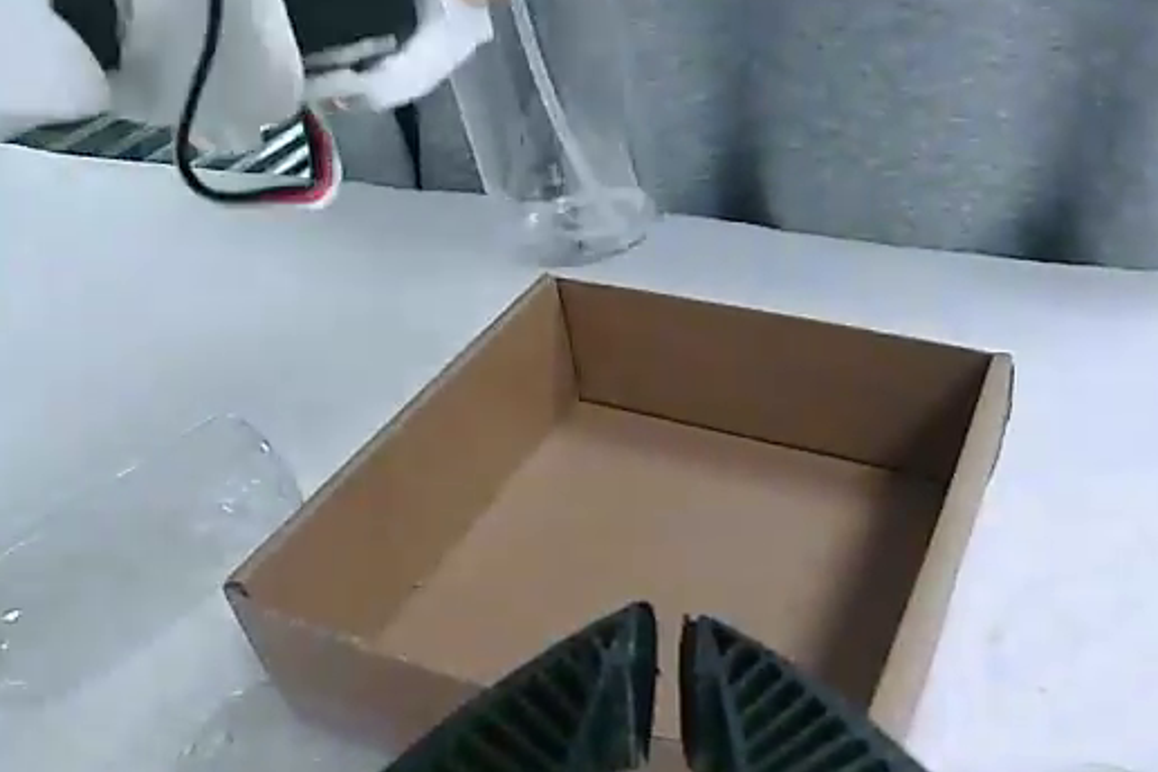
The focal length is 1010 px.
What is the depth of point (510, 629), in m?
0.278
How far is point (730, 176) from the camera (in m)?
0.444
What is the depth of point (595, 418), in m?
0.343
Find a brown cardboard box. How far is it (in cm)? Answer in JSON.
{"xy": [773, 474], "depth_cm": 32.2}
